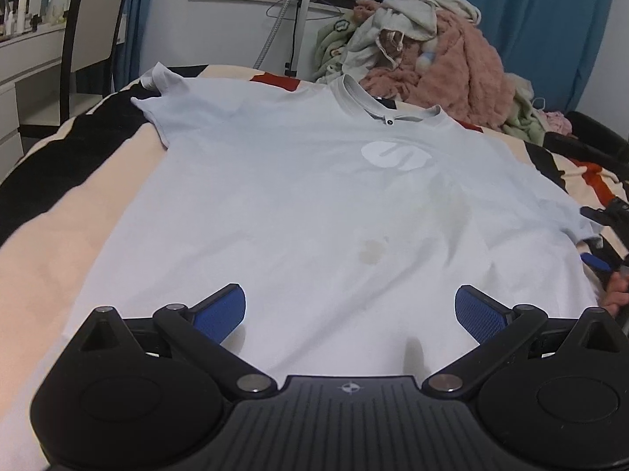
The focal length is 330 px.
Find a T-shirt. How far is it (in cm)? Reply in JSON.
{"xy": [304, 202], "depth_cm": 31.7}
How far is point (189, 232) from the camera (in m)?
0.243
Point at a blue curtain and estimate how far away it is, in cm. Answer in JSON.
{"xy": [523, 1], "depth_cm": 136.9}
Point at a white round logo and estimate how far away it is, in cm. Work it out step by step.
Position in the image: (397, 155)
Edges: (360, 151), (427, 160)
Apparent span = √((427 − 360)² + (160 − 151)²) = 68 px
True span ≈ 9.6 cm
Depth = focal length × true span ÷ apparent span = 330 × 9.6 ÷ 68 = 46.6 cm
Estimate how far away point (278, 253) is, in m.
0.255
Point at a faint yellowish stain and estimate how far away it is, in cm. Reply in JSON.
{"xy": [372, 250], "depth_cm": 28.4}
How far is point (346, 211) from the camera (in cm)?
32.2
